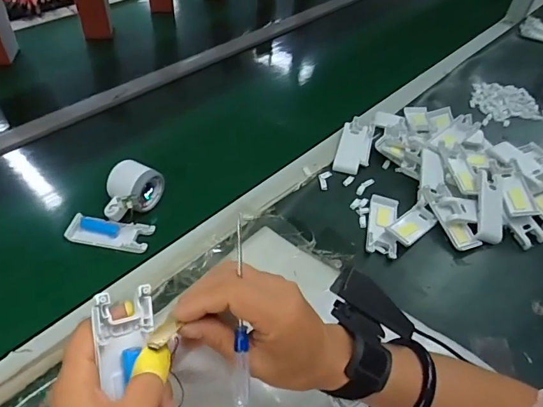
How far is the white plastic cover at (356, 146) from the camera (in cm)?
69.8
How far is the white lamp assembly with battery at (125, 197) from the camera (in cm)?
54.5
